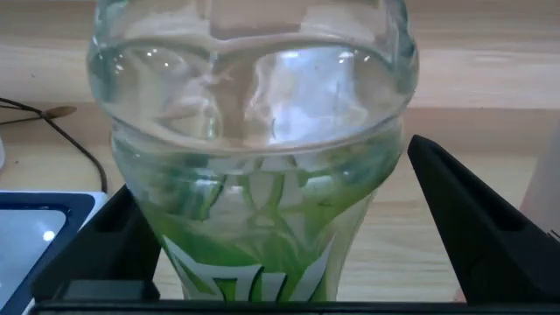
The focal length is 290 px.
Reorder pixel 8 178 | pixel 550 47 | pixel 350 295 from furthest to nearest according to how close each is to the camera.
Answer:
pixel 550 47 → pixel 8 178 → pixel 350 295

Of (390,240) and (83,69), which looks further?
(83,69)

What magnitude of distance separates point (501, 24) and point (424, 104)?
0.13 meters

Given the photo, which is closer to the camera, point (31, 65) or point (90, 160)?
point (90, 160)

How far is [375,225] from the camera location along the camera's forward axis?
0.25 metres

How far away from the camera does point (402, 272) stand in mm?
210

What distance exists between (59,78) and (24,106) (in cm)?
7.2

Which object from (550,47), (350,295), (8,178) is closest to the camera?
(350,295)

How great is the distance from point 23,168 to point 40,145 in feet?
0.16

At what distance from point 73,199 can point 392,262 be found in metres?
0.22

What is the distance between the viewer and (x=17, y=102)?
459 millimetres

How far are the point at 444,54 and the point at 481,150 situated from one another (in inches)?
5.74

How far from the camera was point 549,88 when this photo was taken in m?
0.41

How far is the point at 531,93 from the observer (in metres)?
0.41

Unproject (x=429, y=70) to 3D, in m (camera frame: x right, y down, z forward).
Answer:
(0.217, -0.124, 0.405)

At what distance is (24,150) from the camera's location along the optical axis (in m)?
0.35

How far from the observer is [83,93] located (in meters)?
0.47

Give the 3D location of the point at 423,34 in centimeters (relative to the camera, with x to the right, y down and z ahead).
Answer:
(19.4, -16.4, 37.6)

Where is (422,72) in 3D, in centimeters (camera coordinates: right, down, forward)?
(20.7, -12.2, 40.6)

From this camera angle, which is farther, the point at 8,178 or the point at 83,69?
the point at 83,69

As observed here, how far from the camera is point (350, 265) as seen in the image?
0.706ft

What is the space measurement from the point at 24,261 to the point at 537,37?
22.24 inches

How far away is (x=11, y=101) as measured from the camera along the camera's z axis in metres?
0.46
